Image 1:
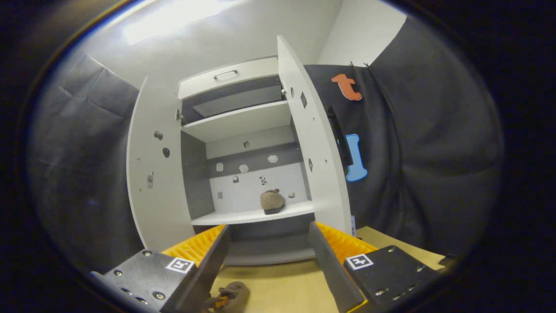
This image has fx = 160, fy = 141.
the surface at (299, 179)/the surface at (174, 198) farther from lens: The surface at (299, 179).
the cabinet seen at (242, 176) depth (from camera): 79 cm.
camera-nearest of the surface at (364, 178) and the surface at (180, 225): The surface at (180, 225).
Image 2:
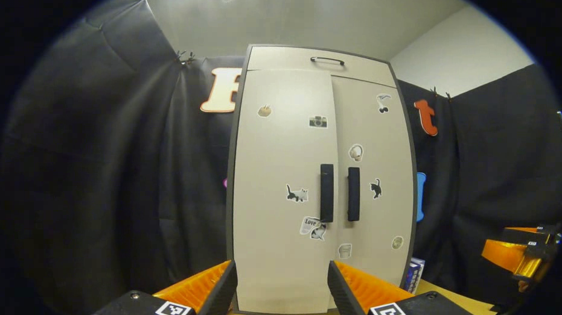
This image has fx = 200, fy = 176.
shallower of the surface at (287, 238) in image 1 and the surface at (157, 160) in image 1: The surface at (157, 160) in image 1.
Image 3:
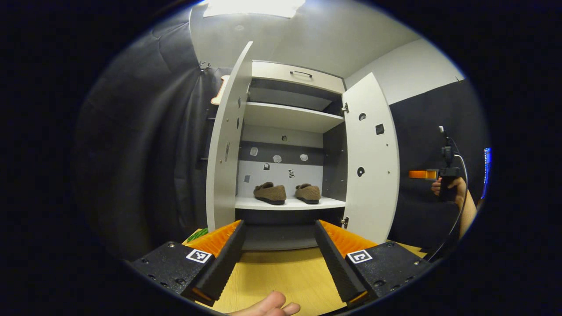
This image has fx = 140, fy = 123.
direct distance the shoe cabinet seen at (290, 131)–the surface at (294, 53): 153 cm.
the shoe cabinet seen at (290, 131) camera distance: 78 cm.
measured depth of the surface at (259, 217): 66 cm.
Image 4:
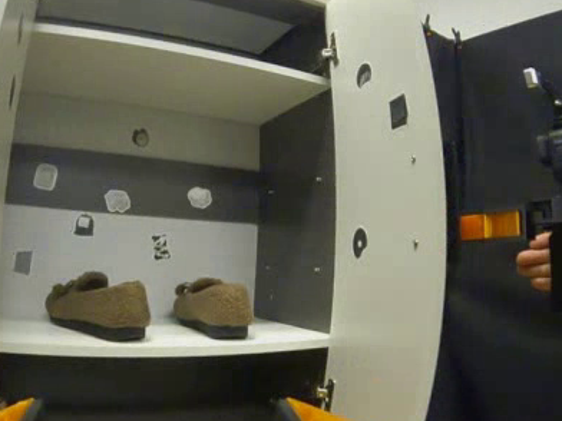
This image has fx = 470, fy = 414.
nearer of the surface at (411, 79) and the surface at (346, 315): The surface at (411, 79).
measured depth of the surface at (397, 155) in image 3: 29 cm.
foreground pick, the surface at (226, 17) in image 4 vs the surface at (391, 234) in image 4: The surface at (391, 234) in image 4.
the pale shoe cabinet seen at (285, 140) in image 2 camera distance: 43 cm.
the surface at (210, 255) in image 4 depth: 82 cm.
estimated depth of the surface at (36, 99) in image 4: 68 cm.
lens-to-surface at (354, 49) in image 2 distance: 165 cm.
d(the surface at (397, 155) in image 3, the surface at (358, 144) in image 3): 20 cm.
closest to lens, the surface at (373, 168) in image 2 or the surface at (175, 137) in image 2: The surface at (373, 168) in image 2.
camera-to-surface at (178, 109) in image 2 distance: 78 cm.
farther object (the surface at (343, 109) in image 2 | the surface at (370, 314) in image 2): The surface at (343, 109) in image 2.
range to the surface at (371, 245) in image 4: 54 cm.
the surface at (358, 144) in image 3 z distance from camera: 47 cm.
